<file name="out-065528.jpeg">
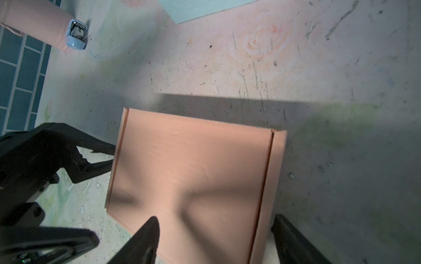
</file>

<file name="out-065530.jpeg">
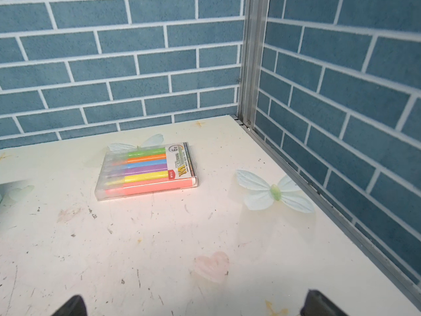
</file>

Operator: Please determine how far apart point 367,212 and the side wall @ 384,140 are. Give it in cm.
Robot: 9.1
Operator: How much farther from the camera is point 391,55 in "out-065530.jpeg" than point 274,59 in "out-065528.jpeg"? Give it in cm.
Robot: 13.1
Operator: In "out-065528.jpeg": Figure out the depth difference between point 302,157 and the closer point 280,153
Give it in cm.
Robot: 2.8
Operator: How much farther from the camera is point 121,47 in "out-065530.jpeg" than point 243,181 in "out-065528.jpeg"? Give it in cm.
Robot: 34.3
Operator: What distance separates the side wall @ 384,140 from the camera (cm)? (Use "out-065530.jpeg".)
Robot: 27.7
